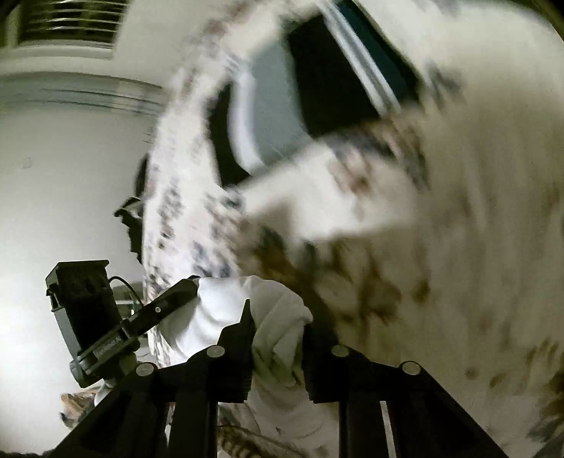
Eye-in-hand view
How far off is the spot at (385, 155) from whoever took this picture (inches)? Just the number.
6.2
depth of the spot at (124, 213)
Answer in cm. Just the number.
147.1
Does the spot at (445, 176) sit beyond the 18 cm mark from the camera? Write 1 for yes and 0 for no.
0
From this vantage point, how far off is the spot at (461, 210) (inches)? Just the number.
4.6
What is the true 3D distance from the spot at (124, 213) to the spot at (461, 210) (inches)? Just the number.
73.7
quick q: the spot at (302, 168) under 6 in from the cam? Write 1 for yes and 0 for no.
0
